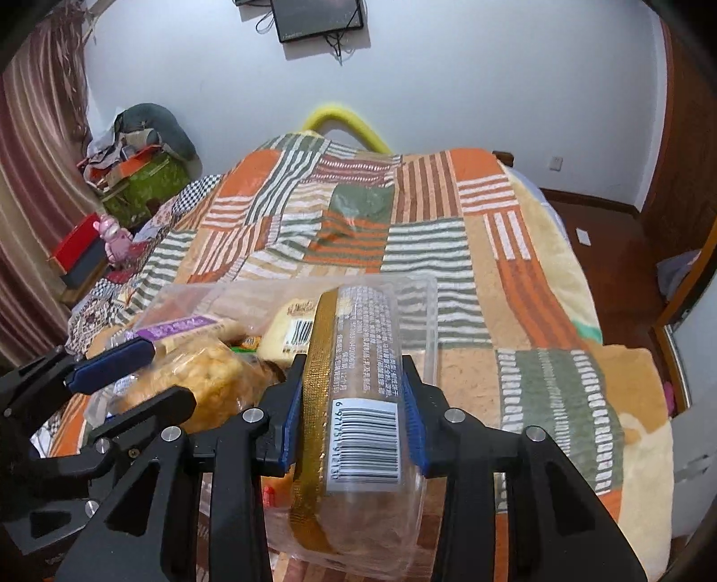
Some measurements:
How far from the camera would you say the long biscuit pack located at (x=359, y=381) is, in cm?
around 9.4 cm

Is the bed located at (x=529, y=251) more than 20 cm from where the picture was taken? (Y/N)
Y

Tell me the distance from the camera to the point at (x=133, y=231). I need it in cm.
around 117.9 cm

What is the distance between the camera and the point at (x=263, y=115), in cm?
around 117.4 cm

Judge whether the point at (x=151, y=274) lies more than 27 cm away from the camera. (Y/N)
Y

Camera-wise, the point at (x=386, y=141) or the point at (x=353, y=409), which is closer?
the point at (x=353, y=409)

Of the point at (x=358, y=83) and the point at (x=199, y=342), which lies nearer to the camera?
the point at (x=199, y=342)

